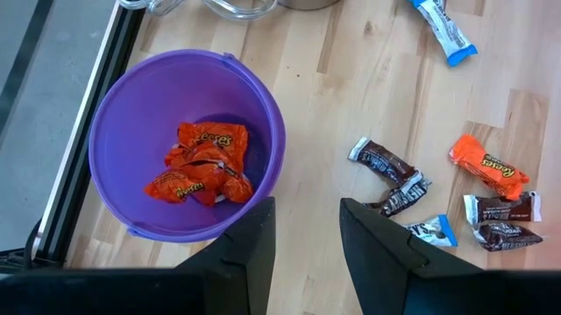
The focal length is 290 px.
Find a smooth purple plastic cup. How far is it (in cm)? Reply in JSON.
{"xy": [191, 86], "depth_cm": 26.7}
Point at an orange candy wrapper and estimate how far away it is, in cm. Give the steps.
Pixel: (500, 175)
Edges: (481, 179), (495, 158)
Apparent span = √((495 − 481)² + (179 − 158)²) = 25 px
Real span ≈ 2.6 cm
Distance from the camera = focal length × real span / apparent span = 290 × 2.6 / 25 = 30.2 cm
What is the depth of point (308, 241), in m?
0.311
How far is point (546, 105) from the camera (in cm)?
31.4
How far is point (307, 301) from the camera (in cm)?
30.3
